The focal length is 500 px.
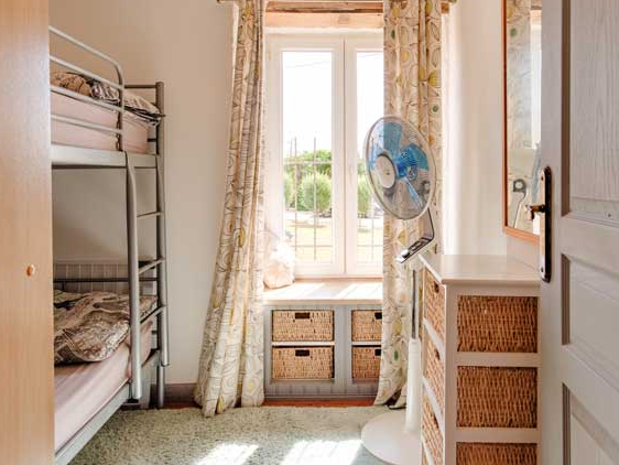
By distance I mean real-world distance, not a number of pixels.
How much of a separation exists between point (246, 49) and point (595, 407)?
7.82ft

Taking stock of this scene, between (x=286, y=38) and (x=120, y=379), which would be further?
(x=286, y=38)

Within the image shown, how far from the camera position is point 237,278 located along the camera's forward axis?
266 cm

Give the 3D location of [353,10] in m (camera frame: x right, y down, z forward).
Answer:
(0.24, -1.24, 2.82)

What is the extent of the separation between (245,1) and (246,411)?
2191 mm

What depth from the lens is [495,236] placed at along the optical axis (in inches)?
88.2

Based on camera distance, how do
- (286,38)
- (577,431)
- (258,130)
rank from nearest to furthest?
(577,431) < (258,130) < (286,38)

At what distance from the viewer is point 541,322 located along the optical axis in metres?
1.16

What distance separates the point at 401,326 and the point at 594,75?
203 cm

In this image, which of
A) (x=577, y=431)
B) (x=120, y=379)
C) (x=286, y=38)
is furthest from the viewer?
(x=286, y=38)

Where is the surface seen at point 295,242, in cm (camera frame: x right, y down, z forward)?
(-9, 7, 331)

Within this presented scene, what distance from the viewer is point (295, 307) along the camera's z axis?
2812 mm

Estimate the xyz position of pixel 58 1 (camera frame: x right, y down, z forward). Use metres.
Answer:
(-1.42, -1.31, 2.80)

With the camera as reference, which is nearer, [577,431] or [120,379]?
[577,431]

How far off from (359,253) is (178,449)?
1642mm

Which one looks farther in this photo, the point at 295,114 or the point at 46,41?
the point at 295,114

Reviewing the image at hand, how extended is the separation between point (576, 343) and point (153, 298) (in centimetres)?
219

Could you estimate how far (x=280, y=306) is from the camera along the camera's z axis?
111 inches

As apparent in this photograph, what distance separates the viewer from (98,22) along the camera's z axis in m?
2.82

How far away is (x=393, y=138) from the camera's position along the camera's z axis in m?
2.07

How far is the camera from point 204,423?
253 cm

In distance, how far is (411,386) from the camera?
2.31m

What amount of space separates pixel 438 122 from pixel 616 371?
2.11 m
